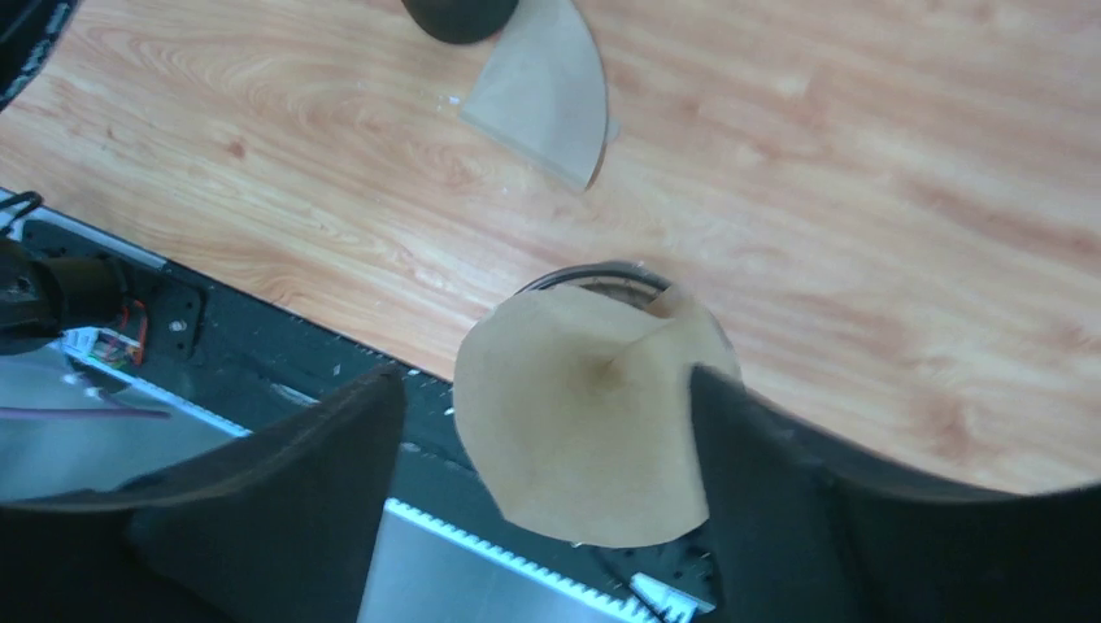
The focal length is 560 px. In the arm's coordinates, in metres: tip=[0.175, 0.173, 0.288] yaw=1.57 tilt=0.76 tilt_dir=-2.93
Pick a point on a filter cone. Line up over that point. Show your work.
Filter cone: pixel (584, 415)
Going straight down, the gripper lands at: (564, 333)
Error right in the image ≈ 0.008 m
Error up in the image ≈ -0.033 m
Image right, in the arm's axes = (cos(yaw), sin(yaw)) = (cos(1.57), sin(1.57)) = (0.001, 1.000)
Image up, in the arm's axes = (-sin(yaw), cos(yaw)) = (-1.000, 0.001)
Move = error right * image right + error up * image up = 0.008 * (0.001, 1.000) + (-0.033) * (-1.000, 0.001) = (0.033, 0.008) m
Goal = tip + move = (0.175, 0.173) + (0.033, 0.008) = (0.208, 0.181) m
Length of the move = sqrt(0.033^2 + 0.008^2) = 0.034 m
Lined up before moving (within 0.02 m)? 0.034 >= 0.02, so no
